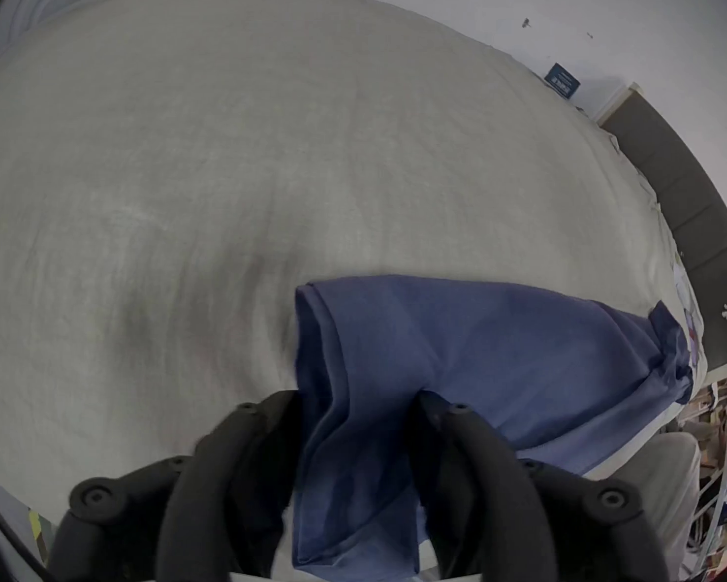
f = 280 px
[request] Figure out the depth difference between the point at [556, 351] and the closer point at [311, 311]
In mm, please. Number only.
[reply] 29
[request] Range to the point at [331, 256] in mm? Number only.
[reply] 143
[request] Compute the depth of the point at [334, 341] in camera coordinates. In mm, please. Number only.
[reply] 118
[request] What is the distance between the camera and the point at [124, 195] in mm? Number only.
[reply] 112
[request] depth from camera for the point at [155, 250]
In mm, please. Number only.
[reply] 112
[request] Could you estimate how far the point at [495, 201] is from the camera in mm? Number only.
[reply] 215
